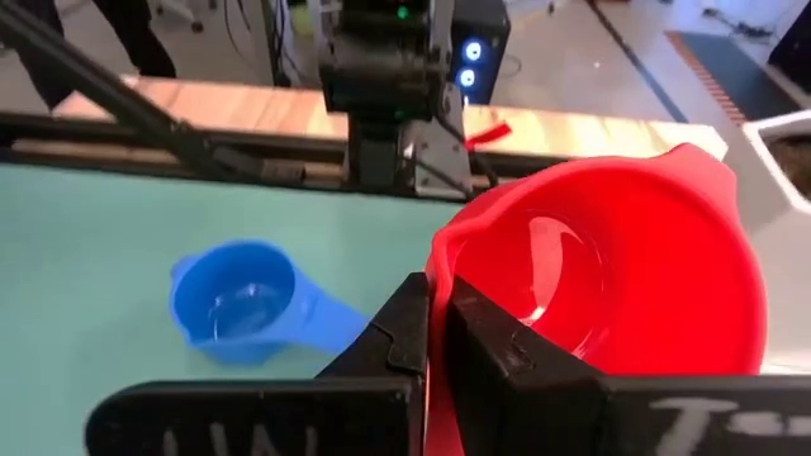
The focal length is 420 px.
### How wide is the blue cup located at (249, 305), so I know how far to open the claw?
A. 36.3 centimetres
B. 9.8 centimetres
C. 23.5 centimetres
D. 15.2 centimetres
B

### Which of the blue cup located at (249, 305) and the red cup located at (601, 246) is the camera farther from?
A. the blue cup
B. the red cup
A

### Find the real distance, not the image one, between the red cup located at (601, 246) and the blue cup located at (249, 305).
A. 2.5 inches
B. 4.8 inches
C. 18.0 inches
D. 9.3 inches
D

